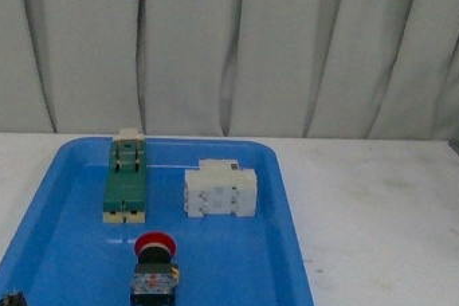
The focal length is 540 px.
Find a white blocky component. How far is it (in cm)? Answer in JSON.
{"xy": [223, 187], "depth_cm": 57.5}
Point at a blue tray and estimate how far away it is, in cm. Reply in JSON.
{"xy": [244, 293], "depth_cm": 48.3}
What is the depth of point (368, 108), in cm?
72.3
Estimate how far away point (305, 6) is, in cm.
64.8
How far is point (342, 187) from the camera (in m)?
0.654
